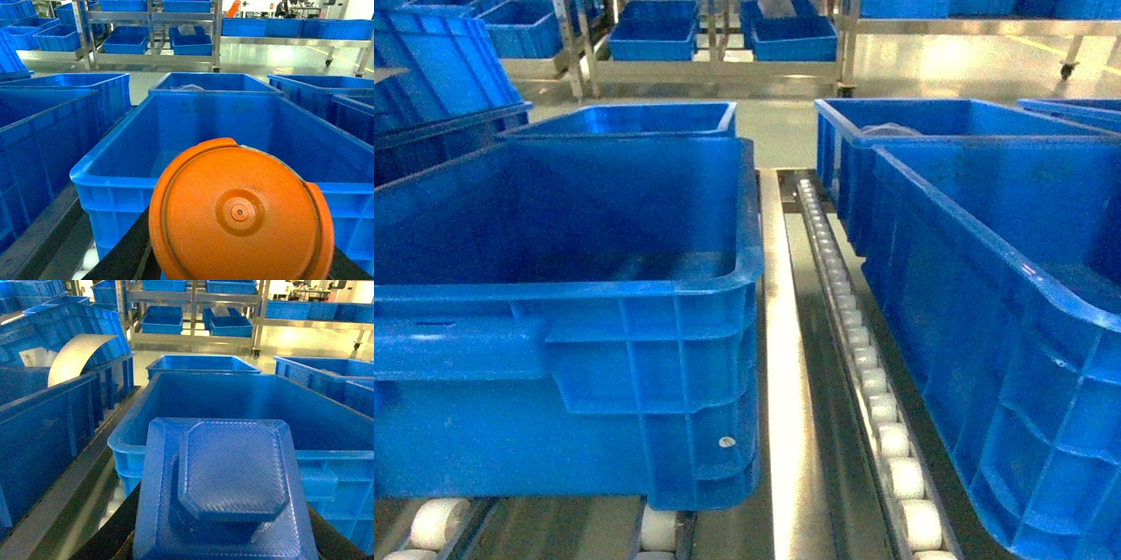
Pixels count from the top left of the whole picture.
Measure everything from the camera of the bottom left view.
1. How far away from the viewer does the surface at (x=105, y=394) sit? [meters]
0.710 m
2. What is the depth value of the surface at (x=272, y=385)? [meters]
0.606 m
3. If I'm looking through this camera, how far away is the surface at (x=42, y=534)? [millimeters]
299 mm
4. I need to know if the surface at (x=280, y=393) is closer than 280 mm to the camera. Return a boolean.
false
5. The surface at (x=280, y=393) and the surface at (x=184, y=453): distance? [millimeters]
564 mm
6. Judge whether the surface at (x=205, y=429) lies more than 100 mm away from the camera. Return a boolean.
false
